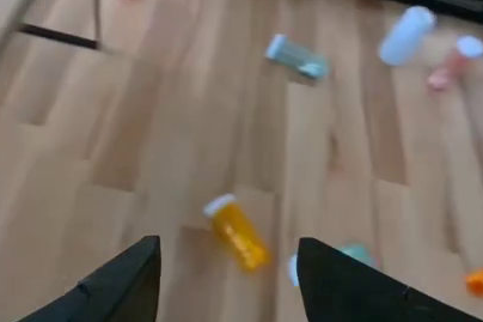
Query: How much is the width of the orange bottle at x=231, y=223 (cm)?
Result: 2.7cm
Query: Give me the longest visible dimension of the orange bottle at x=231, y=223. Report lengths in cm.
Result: 6.5cm
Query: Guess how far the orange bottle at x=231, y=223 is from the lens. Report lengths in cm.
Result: 31.8cm
